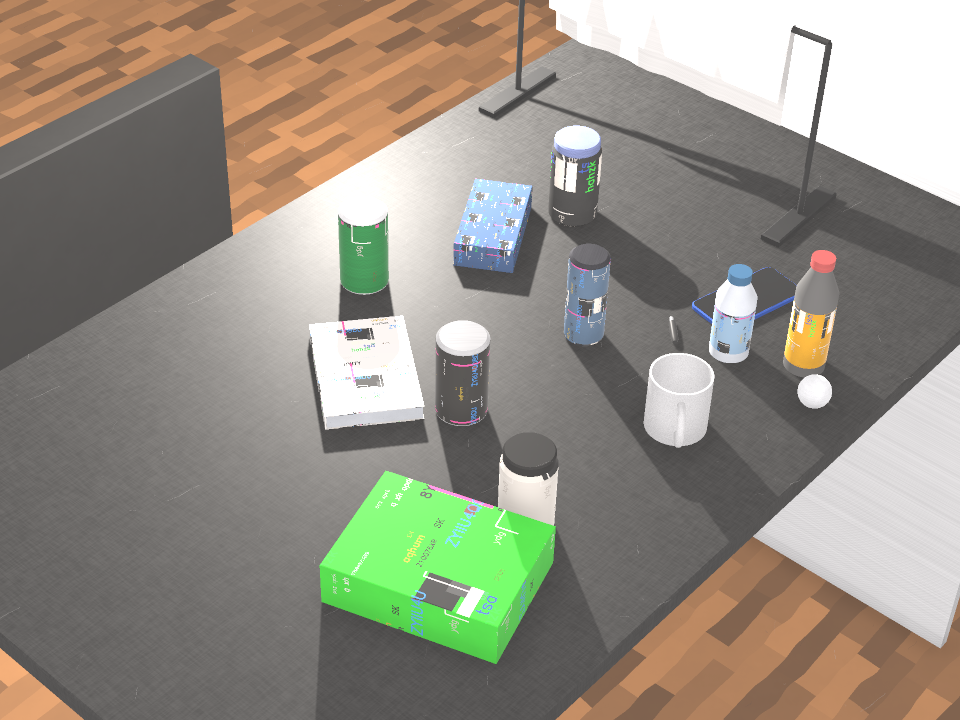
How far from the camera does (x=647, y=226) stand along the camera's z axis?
2.51m

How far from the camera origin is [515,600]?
6.205 feet

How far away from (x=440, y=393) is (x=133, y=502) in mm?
391

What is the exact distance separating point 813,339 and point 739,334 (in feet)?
0.31

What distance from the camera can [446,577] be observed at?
1.91m

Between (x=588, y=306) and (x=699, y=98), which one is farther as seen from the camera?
(x=699, y=98)

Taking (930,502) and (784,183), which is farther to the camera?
(930,502)

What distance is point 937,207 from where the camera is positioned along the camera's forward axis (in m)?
2.56

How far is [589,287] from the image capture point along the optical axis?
7.333 feet

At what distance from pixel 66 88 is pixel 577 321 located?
96.89 inches

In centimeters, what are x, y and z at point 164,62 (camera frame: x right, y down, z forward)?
(-80.1, -75.5, 446.4)

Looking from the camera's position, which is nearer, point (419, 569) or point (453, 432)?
point (419, 569)

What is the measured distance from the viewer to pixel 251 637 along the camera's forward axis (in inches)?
75.33

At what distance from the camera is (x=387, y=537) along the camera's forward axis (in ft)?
6.39

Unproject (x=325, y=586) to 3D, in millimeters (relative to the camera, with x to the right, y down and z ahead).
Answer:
(-170, 249, 1934)

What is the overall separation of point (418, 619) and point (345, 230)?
0.62 meters

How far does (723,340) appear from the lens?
2.27m
